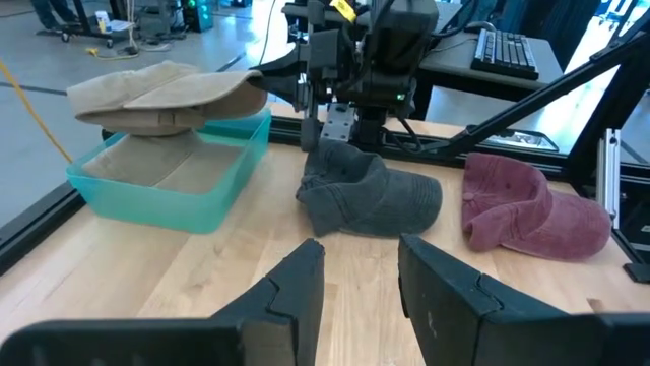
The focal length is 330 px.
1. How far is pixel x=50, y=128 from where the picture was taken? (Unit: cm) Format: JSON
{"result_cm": 220}
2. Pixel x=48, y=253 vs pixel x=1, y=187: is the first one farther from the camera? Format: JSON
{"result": false}
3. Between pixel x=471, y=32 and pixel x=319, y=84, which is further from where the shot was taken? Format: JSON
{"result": "pixel x=471, y=32"}
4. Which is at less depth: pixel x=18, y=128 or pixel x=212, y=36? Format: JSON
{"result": "pixel x=18, y=128"}
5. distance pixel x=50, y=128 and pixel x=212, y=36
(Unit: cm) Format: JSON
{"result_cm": 271}
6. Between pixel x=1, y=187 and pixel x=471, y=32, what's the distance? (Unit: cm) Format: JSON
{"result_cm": 234}
